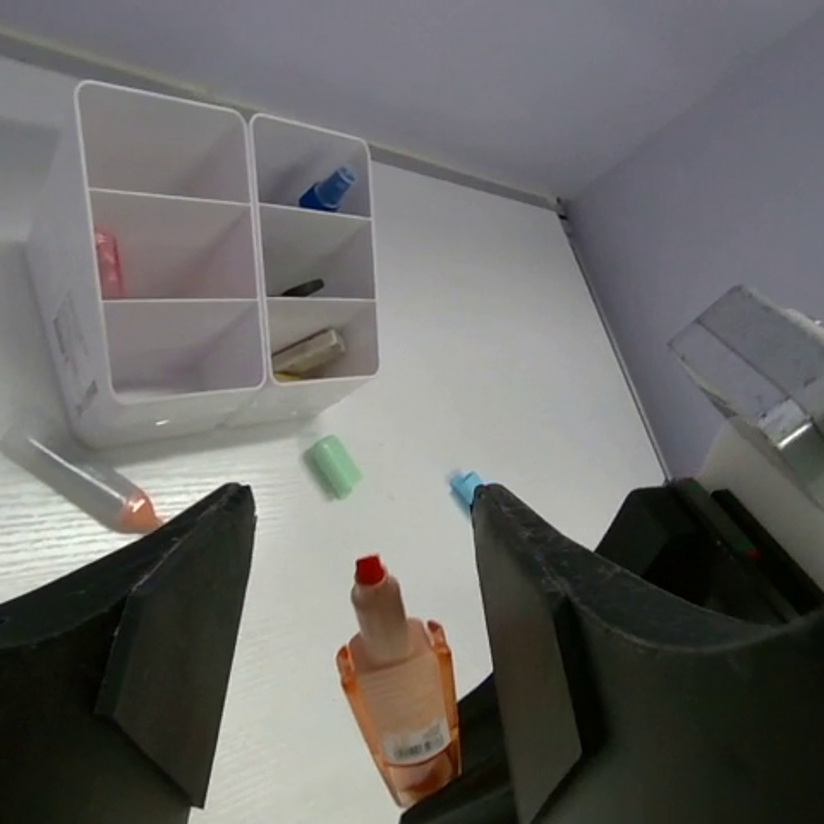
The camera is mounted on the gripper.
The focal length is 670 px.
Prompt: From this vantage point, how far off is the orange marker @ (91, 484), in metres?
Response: 0.376 metres.

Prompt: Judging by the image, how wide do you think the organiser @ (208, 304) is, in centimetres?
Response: 21.3 centimetres.

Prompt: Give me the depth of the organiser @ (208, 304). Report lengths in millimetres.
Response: 375 millimetres.

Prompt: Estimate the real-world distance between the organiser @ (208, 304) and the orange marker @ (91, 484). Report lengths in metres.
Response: 0.121 metres.

